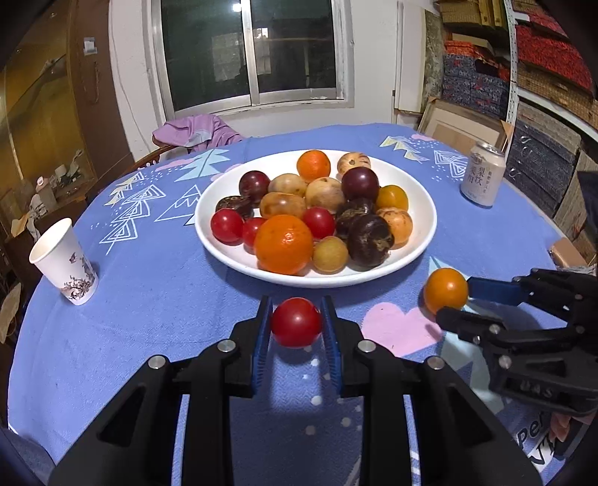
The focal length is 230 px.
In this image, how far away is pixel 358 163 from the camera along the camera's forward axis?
0.28 m

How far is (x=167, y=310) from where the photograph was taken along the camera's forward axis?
17.6 cm

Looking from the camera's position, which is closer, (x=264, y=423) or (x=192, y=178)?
(x=264, y=423)

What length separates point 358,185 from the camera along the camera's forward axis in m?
0.21

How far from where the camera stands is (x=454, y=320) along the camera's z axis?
0.12 m

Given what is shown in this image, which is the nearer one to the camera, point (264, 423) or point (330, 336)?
point (330, 336)

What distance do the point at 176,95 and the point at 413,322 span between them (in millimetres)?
1580

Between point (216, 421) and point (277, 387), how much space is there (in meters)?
0.10

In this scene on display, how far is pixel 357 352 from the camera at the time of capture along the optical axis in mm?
73

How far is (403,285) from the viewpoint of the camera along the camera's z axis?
18.1 centimetres

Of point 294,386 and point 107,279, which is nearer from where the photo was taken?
point 294,386

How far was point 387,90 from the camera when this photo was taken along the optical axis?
1.14 meters

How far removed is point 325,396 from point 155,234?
26.9 cm

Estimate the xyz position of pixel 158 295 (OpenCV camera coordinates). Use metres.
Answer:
(-0.130, 0.047, 0.188)

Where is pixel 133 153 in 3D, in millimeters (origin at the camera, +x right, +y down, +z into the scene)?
(-998, -574, 1071)

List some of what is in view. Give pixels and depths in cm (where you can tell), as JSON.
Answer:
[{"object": "blue tablecloth", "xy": [149, 318], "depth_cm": 16.9}, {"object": "white plate", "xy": [418, 239]}, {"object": "red tomato", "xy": [296, 322], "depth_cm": 10.8}, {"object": "paper cup", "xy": [63, 261]}, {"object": "drink can", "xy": [482, 175], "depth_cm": 24.0}, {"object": "large orange", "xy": [283, 243], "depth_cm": 16.2}]

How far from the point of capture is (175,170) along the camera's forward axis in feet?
1.33

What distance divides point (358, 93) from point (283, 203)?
1364 millimetres
